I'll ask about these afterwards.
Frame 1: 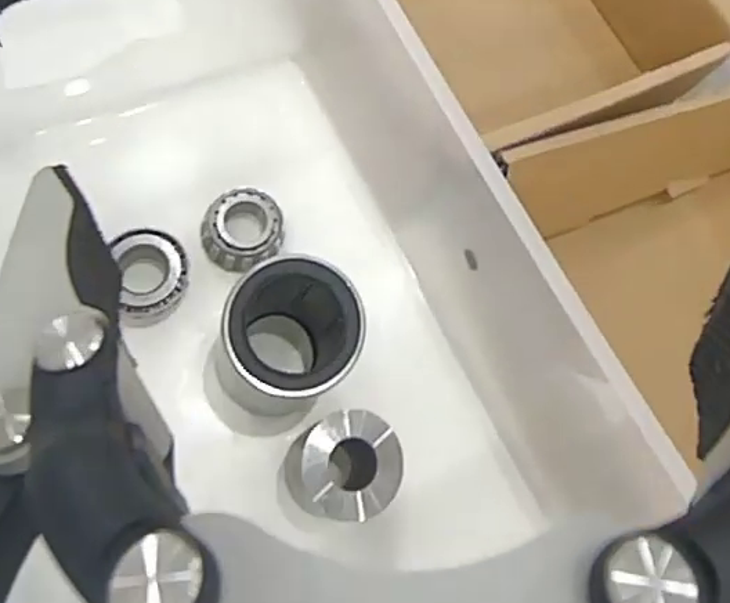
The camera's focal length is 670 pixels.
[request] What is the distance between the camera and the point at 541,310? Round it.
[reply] 10 inches.
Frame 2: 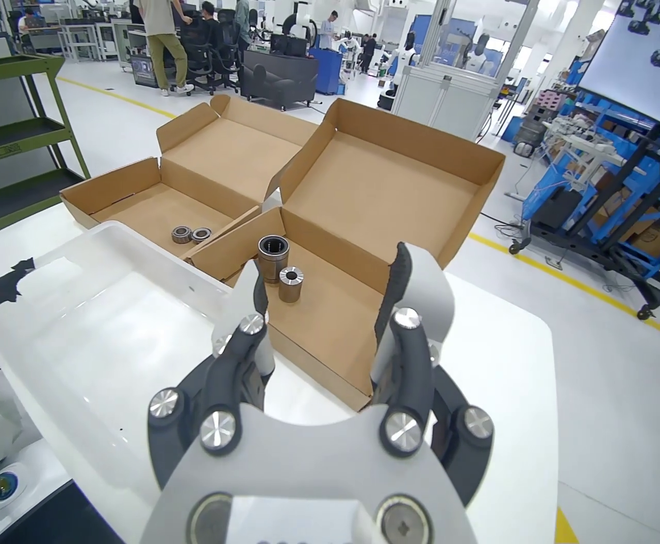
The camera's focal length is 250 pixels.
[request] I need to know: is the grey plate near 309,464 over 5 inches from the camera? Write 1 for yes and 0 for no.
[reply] 0
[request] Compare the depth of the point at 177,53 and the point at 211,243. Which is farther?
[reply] The point at 177,53.
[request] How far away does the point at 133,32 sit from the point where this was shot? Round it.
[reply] 104 inches.
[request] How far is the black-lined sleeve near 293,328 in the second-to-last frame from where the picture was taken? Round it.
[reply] 12 inches.
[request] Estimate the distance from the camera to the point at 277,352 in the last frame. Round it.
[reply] 14 inches.
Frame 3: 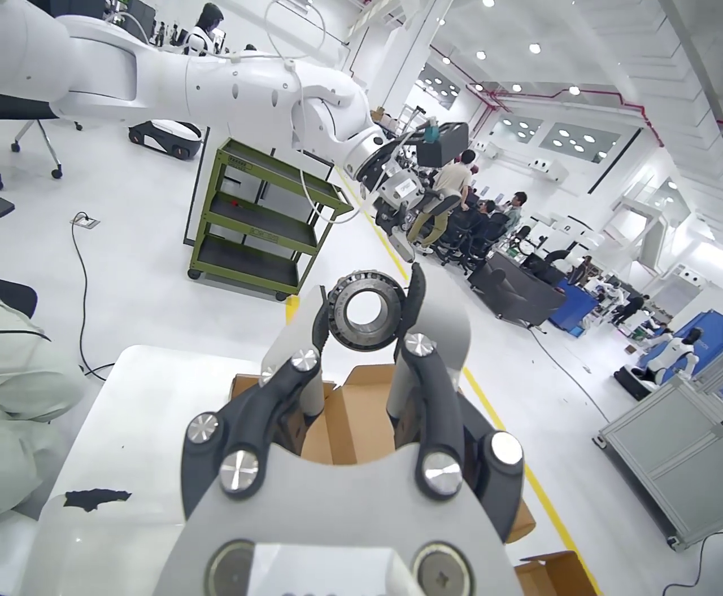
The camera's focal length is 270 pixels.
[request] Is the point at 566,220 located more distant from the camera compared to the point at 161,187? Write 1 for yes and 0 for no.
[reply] 1
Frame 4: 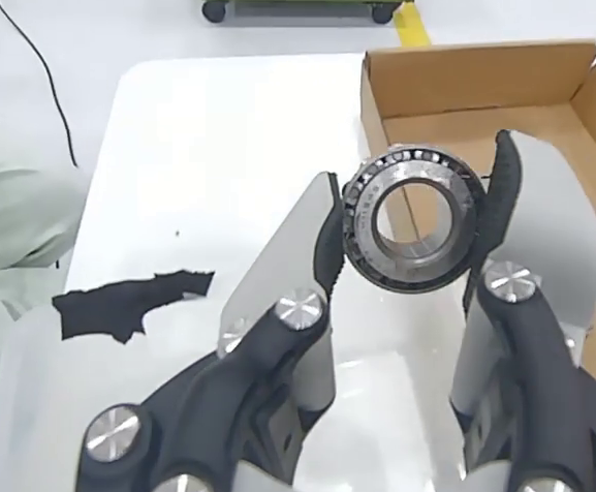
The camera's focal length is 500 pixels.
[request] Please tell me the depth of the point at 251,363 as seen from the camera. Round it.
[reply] 3 inches.
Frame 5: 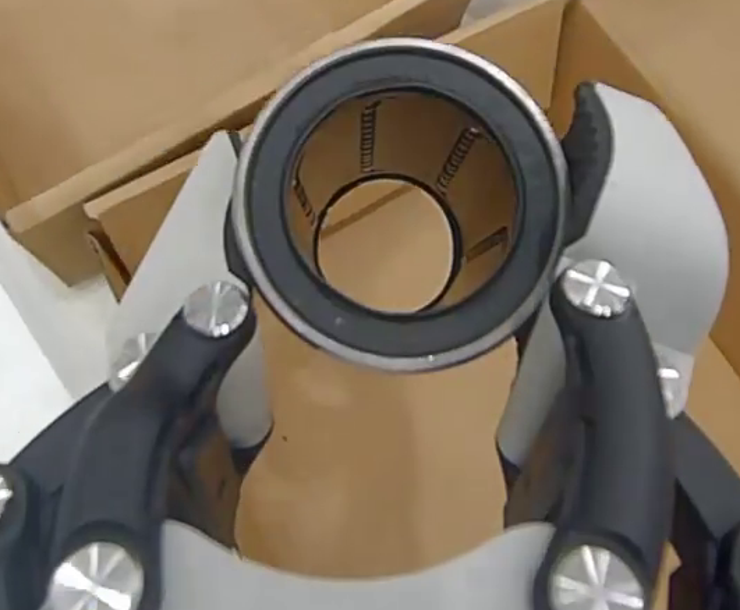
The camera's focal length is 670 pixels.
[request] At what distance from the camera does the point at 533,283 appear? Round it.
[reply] 4 inches.
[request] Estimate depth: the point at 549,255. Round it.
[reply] 4 inches.
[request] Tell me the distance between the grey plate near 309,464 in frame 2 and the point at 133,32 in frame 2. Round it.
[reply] 174 inches.
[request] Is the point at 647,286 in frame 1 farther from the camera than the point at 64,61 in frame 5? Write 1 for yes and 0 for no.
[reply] 1
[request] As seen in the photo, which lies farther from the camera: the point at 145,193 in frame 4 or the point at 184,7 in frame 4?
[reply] The point at 184,7 in frame 4.
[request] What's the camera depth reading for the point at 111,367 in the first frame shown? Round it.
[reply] 4 inches.
